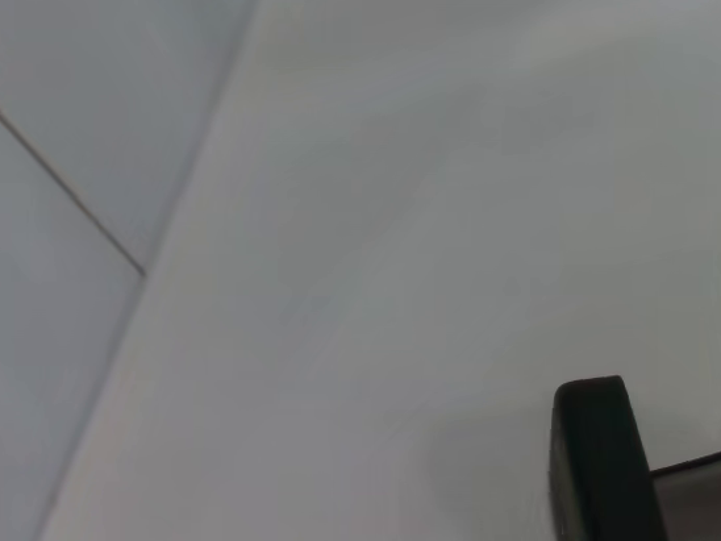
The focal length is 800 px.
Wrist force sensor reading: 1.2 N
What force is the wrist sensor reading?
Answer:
The wrist sensor is reading a force of 1.2 N.
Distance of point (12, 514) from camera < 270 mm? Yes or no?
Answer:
no
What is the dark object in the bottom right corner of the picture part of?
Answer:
Gripper
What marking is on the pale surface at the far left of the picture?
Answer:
A thin, dark diagonal line
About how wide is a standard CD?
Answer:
A standard CD is about 12 centimetres across.
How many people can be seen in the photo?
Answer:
Zero
